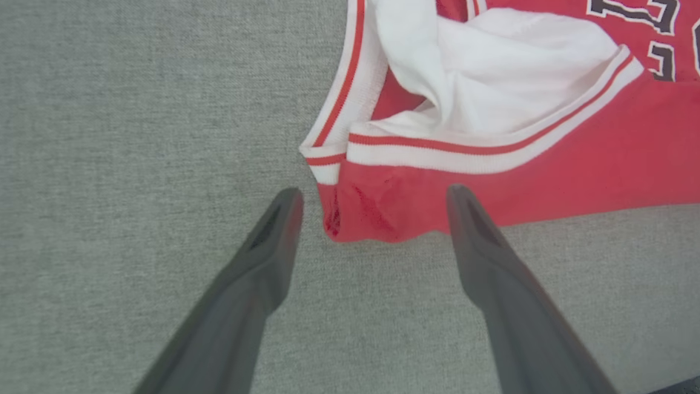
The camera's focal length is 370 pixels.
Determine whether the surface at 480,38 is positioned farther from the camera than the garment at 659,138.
No.
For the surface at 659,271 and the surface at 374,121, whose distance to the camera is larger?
The surface at 659,271.
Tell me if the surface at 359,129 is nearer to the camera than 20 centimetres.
Yes.
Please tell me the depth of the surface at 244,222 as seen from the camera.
Roughly 16.0 centimetres.
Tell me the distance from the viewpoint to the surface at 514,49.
Roughly 14.5 centimetres.
